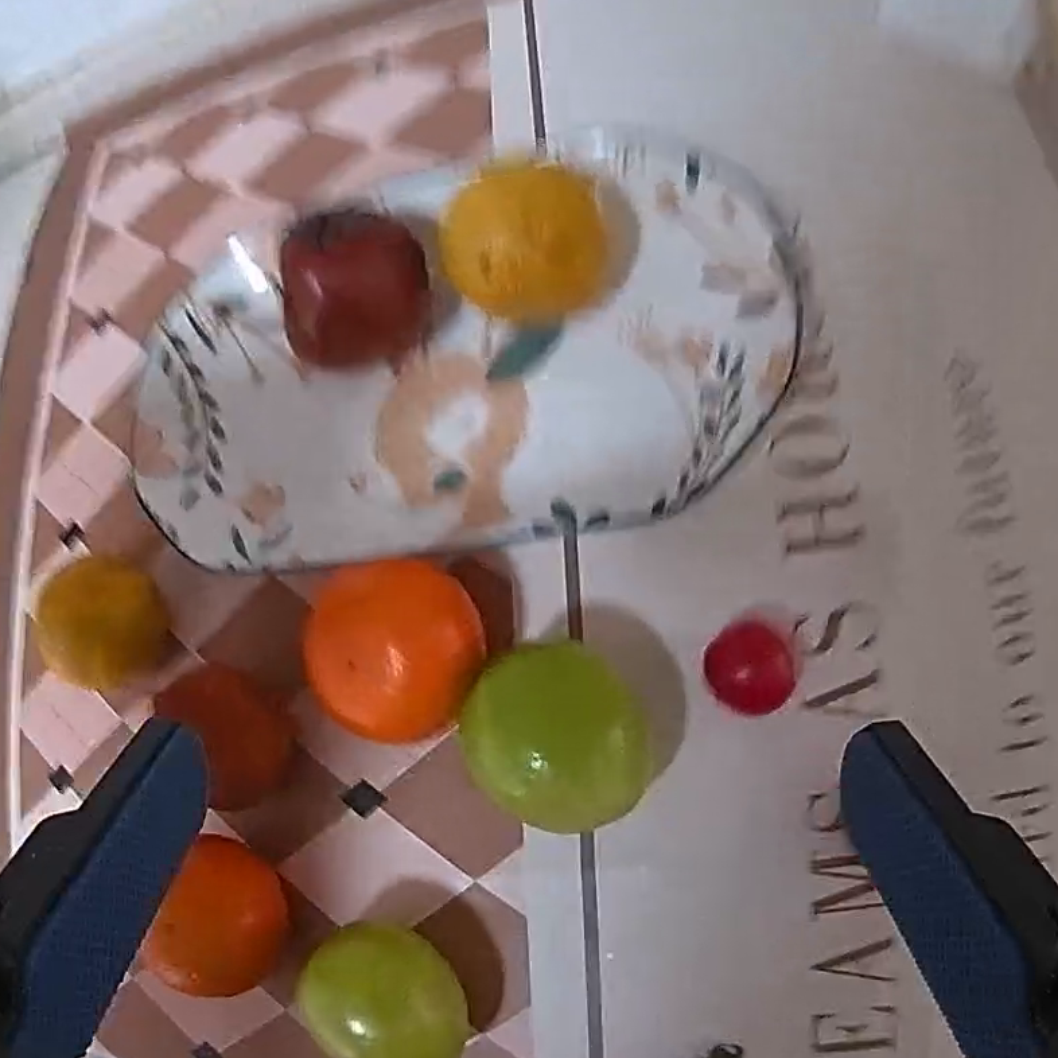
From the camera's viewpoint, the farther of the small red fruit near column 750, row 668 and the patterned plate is the patterned plate.
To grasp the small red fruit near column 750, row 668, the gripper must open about 0.029 m.
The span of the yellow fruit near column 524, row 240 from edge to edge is 0.062 m.
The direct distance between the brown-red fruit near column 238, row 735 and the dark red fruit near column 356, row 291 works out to 0.159 m.
